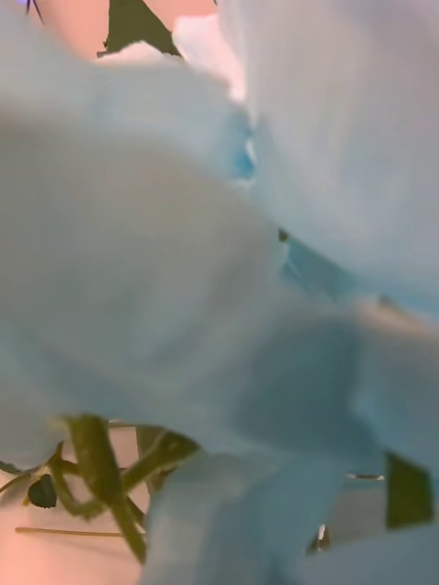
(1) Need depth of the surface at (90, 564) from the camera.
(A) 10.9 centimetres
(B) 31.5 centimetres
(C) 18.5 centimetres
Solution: B
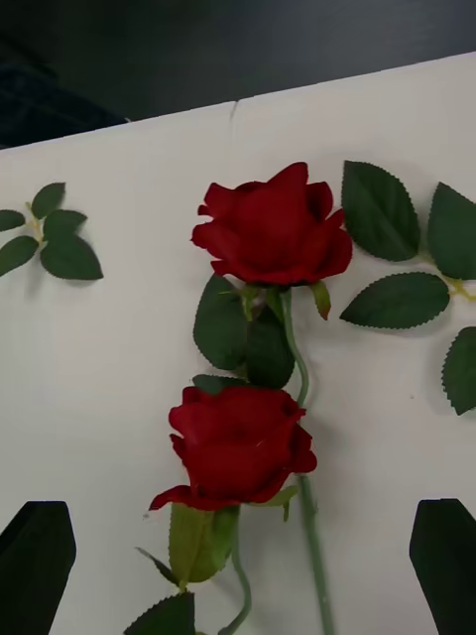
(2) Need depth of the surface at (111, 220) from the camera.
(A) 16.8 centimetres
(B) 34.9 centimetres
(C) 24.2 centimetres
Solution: B
